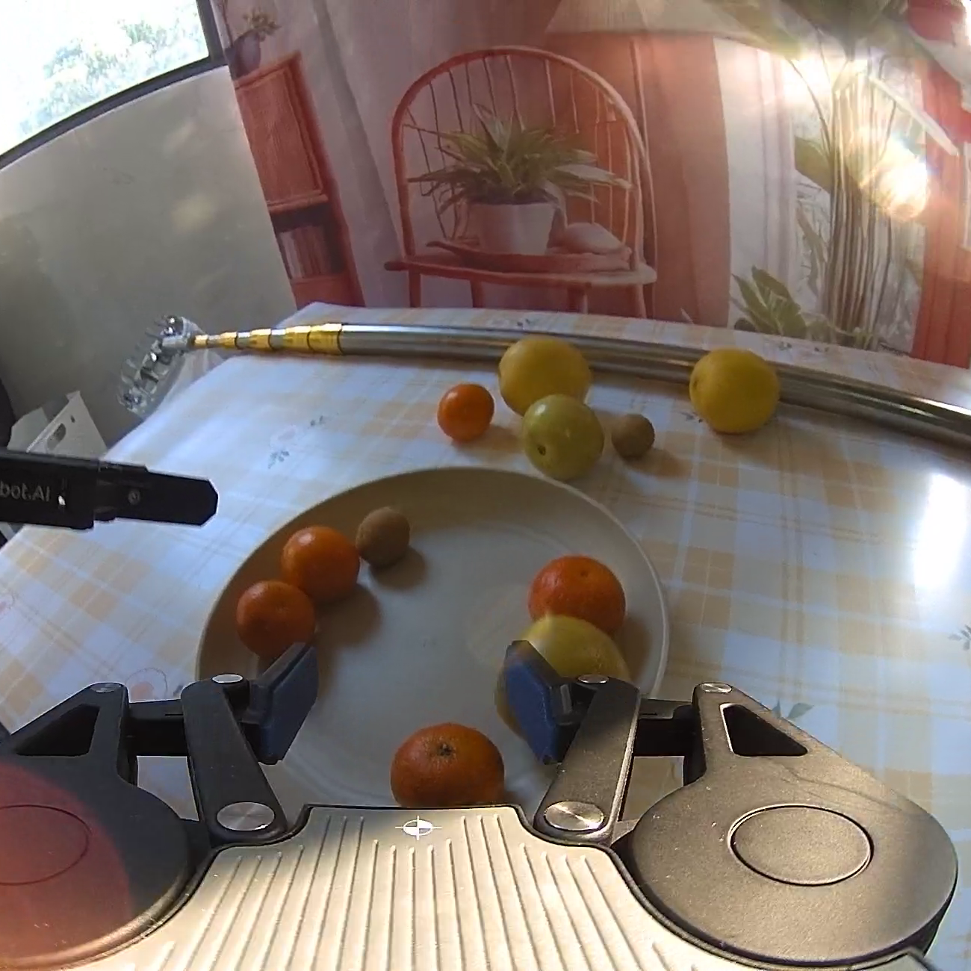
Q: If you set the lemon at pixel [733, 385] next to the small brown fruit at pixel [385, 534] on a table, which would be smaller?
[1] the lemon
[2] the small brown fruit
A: [2]
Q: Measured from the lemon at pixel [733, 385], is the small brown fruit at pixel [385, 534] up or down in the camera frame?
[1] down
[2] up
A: [1]
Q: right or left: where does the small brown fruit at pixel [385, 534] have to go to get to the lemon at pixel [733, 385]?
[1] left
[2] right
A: [2]
